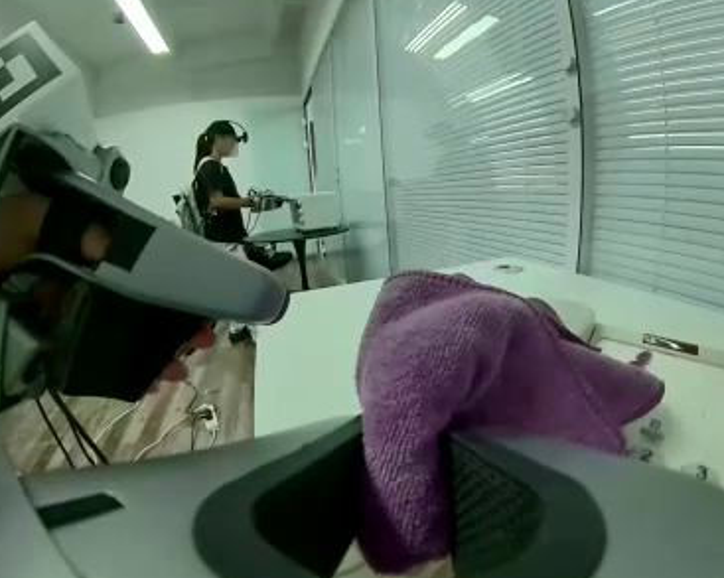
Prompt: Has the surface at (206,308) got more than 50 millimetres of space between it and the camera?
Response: Yes.

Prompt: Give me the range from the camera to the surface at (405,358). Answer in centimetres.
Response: 9.6 centimetres.

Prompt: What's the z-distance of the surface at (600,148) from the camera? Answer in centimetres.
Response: 43.2 centimetres.

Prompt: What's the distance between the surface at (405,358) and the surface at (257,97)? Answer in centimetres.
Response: 499.6 centimetres.

